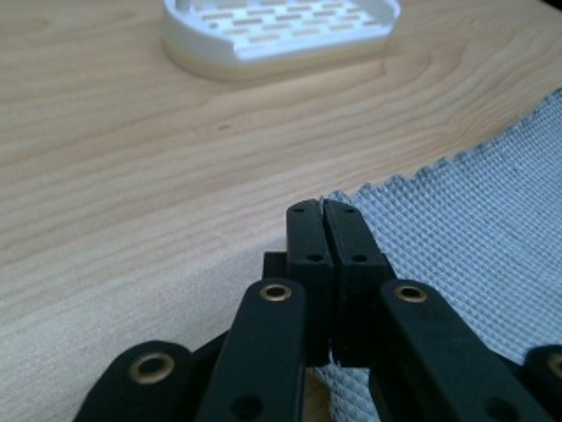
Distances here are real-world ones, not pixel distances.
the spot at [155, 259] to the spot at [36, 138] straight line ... 7.8 cm
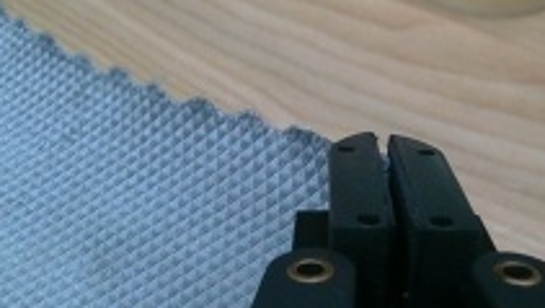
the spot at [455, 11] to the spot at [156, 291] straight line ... 14.9 cm
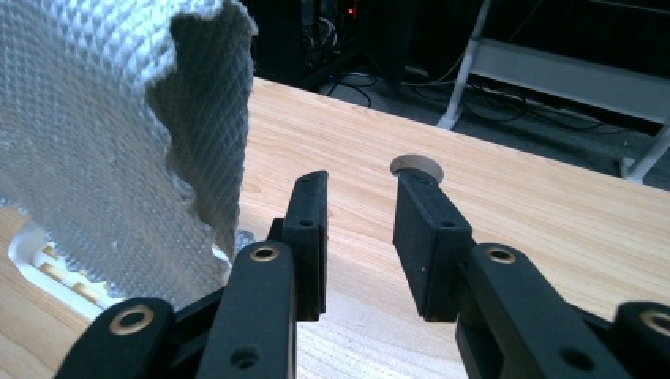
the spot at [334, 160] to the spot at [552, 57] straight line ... 133.6 cm
